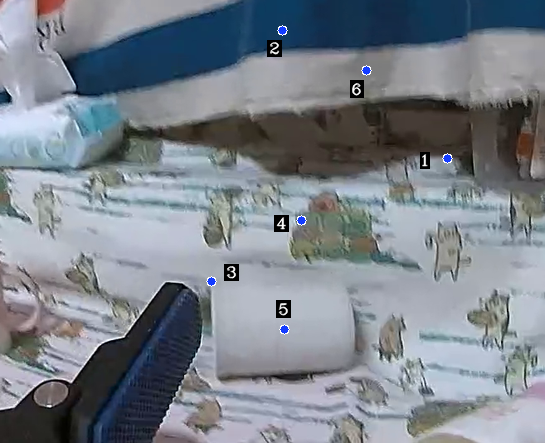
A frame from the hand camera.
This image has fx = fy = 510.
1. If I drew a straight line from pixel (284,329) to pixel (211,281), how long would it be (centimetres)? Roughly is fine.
~10 cm.
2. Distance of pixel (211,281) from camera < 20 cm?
No.
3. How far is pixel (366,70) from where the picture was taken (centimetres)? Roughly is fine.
~42 cm.
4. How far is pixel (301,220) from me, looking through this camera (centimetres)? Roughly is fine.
~44 cm.
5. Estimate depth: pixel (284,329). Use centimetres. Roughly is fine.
~39 cm.
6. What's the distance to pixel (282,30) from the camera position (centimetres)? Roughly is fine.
~40 cm.
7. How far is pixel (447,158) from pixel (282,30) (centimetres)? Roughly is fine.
~23 cm.
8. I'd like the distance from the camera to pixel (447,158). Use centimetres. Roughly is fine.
~51 cm.
